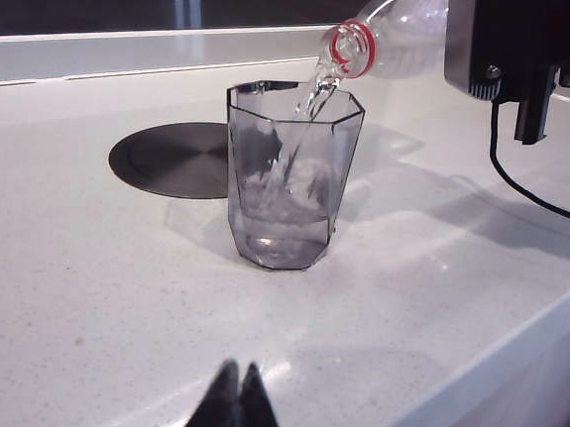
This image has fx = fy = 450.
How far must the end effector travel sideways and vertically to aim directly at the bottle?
7.3 cm to the right, then 3.4 cm up
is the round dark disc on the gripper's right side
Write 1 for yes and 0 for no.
0
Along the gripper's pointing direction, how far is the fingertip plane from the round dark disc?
31.1 cm
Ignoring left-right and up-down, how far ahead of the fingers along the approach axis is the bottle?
21.5 cm
